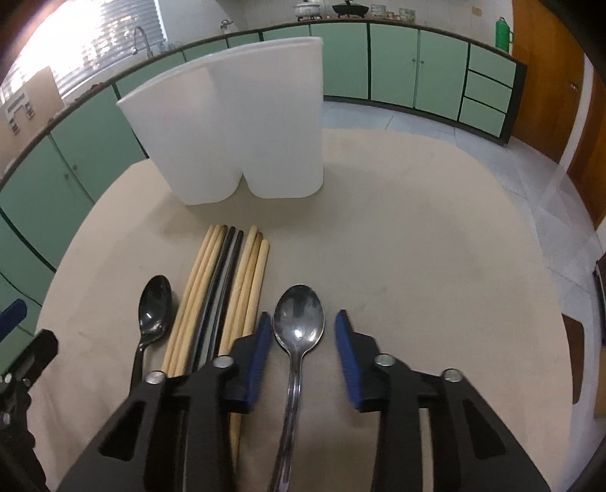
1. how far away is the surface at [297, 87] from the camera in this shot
10.0 cm
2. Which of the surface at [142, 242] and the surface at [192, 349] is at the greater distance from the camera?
The surface at [142, 242]
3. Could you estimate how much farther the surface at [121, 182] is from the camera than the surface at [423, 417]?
18.2 cm
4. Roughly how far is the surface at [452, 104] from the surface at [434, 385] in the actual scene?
190.5 cm
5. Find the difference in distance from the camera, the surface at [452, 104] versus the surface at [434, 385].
109.0 cm
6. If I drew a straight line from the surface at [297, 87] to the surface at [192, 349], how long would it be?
15.6 cm
